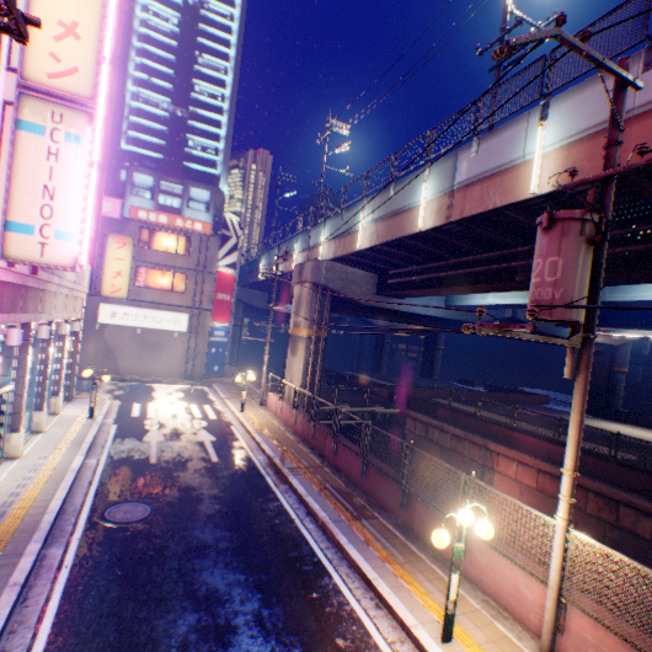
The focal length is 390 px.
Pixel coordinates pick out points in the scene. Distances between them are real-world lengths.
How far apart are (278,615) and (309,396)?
1689cm

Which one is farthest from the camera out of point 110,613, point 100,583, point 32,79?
point 32,79

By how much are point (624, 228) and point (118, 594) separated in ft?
51.2

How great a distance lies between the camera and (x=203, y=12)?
58.2 m

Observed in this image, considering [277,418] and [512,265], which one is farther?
[277,418]

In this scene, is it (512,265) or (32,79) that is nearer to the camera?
(32,79)

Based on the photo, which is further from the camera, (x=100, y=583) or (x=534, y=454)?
(x=534, y=454)

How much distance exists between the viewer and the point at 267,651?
614cm

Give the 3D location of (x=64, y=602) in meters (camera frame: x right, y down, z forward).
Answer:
(-4.54, 4.81, 6.76)

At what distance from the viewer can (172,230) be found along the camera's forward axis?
31.3 meters

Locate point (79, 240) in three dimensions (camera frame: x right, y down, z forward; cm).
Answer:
(-526, -181, 859)

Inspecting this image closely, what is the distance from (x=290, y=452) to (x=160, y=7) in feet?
218

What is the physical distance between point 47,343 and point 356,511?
12700mm

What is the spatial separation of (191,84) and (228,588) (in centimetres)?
6612

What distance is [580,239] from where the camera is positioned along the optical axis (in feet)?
18.9

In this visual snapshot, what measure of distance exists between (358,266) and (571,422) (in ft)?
60.8

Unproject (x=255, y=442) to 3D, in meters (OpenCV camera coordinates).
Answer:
(-3.13, 5.17, 17.32)

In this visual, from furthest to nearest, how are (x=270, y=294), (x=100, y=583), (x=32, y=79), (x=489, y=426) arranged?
(x=270, y=294) > (x=489, y=426) > (x=32, y=79) > (x=100, y=583)

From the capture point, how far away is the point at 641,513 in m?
14.3

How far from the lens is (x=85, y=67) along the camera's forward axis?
28.2 feet

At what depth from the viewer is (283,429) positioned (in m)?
19.3

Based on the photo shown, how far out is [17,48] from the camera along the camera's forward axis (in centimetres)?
890

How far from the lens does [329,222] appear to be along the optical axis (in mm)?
23918
